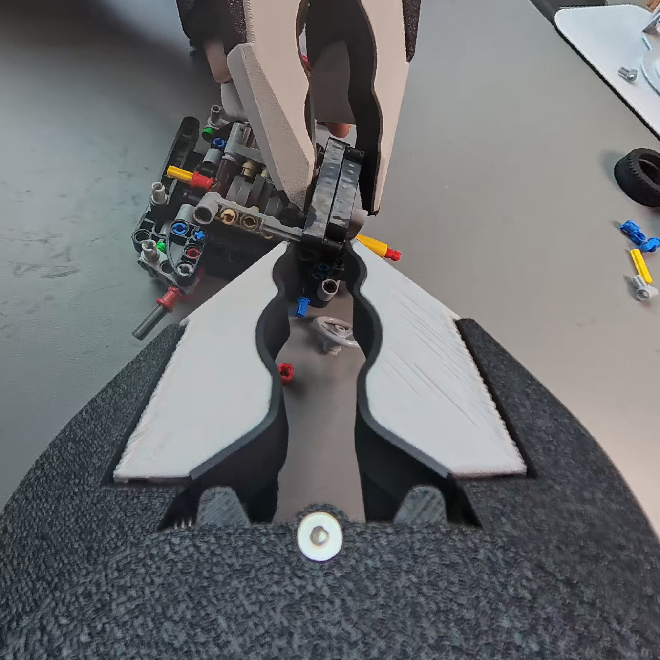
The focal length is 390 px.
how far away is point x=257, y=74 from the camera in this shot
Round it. 12 cm
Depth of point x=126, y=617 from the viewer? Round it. 5 cm
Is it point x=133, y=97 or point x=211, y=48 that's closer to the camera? Point x=211, y=48
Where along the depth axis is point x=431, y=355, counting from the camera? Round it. 9 cm
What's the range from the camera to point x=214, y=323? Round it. 9 cm
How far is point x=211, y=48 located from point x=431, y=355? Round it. 14 cm
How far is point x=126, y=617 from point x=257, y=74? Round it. 14 cm
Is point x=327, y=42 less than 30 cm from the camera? Yes
